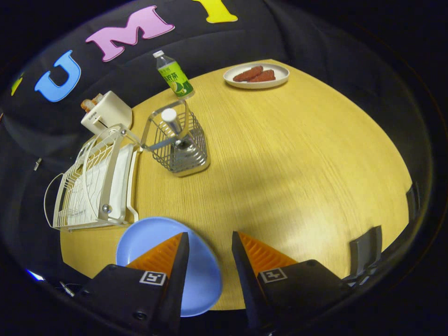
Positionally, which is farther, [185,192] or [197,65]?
[197,65]

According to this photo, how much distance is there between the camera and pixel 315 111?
248 mm

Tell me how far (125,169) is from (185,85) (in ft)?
1.075

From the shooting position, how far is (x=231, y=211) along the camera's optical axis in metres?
0.200

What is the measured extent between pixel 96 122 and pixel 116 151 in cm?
20.7

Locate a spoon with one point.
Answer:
[173, 122]

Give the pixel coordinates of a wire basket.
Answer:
(180,142)

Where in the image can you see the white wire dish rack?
(94, 186)

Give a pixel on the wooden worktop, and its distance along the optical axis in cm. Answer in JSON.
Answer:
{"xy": [280, 158], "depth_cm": 22.1}

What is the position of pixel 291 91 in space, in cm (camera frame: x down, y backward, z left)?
(-21.0, -30.0, -16.8)

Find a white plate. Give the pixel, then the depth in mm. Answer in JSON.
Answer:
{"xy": [256, 76], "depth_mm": 357}

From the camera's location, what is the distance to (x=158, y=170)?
11.43 inches

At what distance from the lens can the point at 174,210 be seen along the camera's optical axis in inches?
9.05

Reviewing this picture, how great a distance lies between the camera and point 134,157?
12.45 inches

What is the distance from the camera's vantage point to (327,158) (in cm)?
19.4

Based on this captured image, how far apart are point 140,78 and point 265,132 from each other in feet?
2.120

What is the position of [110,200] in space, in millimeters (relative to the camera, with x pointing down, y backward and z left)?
(87, -281, 266)

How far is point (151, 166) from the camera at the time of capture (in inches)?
12.01

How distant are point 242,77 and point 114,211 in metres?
0.523

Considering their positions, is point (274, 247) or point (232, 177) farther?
point (232, 177)

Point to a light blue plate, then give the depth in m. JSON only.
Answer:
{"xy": [162, 233], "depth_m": 0.201}

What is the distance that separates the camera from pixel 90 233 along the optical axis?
258mm

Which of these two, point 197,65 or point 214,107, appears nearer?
point 214,107
